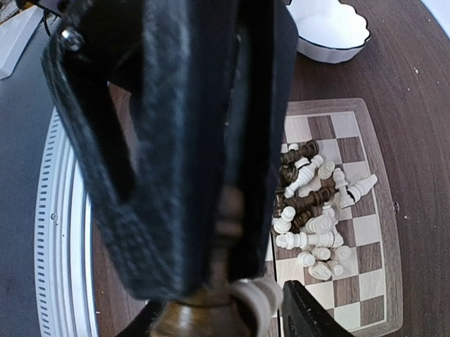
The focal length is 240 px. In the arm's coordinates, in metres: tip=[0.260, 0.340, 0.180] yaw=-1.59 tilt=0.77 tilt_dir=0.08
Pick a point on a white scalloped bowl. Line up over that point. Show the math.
White scalloped bowl: pixel (330, 28)
Spot straight below the gripper: (246, 267)
Gap right in the picture ~ 0.156 m
Gap up in the picture ~ 0.340 m
Picture right, in the arm's axes = (cos(yaw), sin(yaw)) = (cos(-1.59), sin(-1.59)) = (-0.019, -1.000)
Picture up, in the arm's axes = (-sin(yaw), cos(yaw)) = (1.000, -0.019)
Move = gap right * picture right + gap up * picture up = 0.156 * (-0.019, -1.000) + 0.340 * (1.000, -0.019) = (0.337, -0.162) m
Target = tip + move = (0.260, 0.340) + (0.337, -0.162) = (0.597, 0.178) m
Distance to move = sqrt(0.337**2 + (-0.162)**2) = 0.374 m
Already lined up (within 0.02 m)? 0.374 >= 0.02, so no
